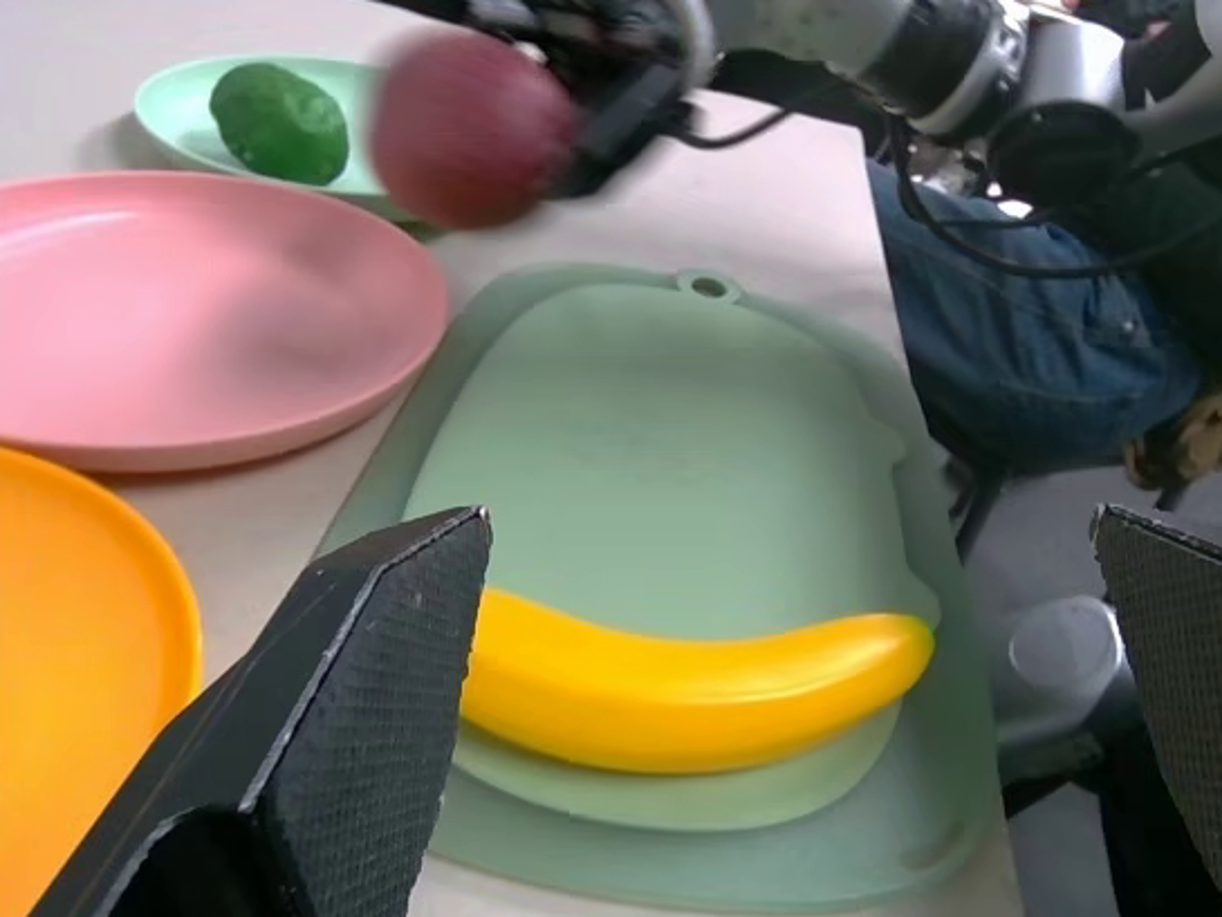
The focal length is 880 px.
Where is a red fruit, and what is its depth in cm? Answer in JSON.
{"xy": [476, 124], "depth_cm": 27.1}
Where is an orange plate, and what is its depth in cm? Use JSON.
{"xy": [97, 622], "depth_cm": 21.4}
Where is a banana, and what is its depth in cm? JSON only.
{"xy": [581, 691], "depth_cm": 20.8}
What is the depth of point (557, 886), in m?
0.199
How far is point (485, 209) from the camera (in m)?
0.293
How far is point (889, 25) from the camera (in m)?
0.354
